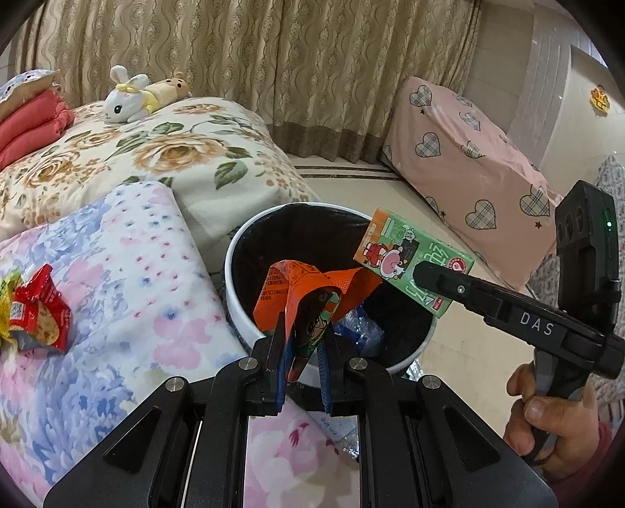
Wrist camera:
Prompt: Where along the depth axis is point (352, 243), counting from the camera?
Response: Roughly 29.5 centimeters.

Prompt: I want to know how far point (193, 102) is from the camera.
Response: Maybe 59.7 centimeters.

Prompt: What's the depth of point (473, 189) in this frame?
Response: It's roughly 110.5 centimeters from the lens.

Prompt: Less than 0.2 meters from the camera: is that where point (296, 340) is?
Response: Yes.

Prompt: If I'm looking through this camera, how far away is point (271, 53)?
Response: Somewhere near 101.6 centimeters.

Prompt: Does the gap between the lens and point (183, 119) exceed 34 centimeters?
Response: Yes.

